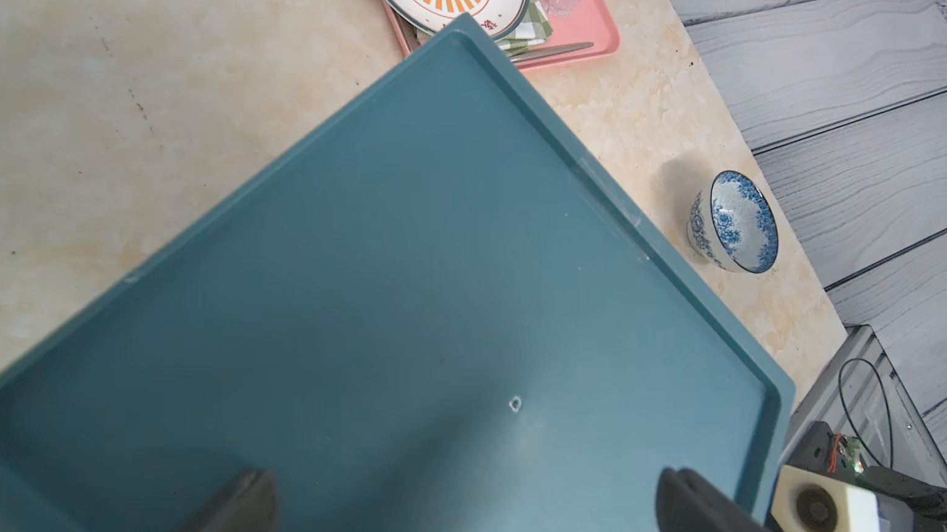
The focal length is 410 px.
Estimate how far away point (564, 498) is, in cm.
13.2
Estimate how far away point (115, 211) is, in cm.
28.4
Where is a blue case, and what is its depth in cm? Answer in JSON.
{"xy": [433, 269], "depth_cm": 13.3}
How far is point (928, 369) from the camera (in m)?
0.584
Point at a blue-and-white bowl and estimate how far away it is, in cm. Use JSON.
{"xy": [741, 242], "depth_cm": 51.0}
